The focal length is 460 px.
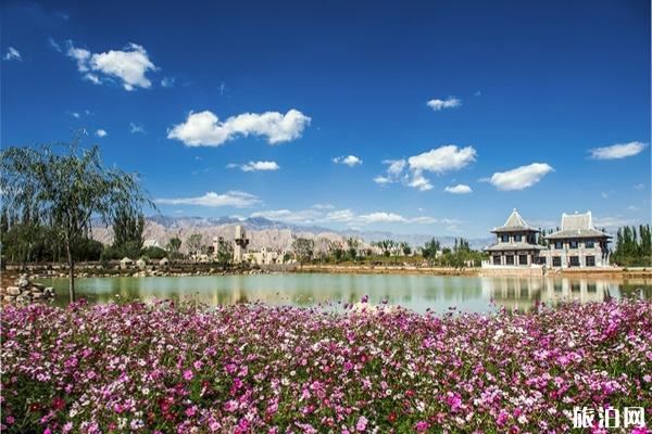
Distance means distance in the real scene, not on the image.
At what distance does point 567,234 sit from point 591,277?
1275 centimetres

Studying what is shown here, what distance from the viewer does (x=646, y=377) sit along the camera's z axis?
4684 mm

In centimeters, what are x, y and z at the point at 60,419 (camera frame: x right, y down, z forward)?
(-255, 194, 445)

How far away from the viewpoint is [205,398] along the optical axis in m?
4.98

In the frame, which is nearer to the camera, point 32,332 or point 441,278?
point 32,332

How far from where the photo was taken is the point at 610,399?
14.6ft

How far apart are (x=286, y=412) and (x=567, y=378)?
2945 millimetres

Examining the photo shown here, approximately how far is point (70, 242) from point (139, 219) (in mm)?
2251

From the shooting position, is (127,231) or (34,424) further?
(127,231)

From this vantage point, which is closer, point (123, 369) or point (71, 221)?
point (123, 369)

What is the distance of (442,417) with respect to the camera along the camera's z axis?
3820mm

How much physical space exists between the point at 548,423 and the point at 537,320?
6.05 m

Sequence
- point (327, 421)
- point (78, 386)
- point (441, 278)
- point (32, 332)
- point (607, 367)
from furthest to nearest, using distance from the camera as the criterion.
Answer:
point (441, 278)
point (32, 332)
point (607, 367)
point (78, 386)
point (327, 421)

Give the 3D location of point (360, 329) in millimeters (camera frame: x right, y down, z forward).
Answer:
(581, 1907, 7863)

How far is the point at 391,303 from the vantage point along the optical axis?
21.7 m

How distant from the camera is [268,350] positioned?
20.8 feet

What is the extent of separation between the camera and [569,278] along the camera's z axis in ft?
157

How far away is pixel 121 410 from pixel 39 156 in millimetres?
11421

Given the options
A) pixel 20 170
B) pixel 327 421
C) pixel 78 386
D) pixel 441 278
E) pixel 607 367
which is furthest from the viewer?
pixel 441 278

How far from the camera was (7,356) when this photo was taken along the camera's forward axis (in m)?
5.45

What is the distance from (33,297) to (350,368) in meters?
23.5

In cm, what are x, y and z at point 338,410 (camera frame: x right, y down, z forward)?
(11, 170, 405)

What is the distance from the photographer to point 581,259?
189ft
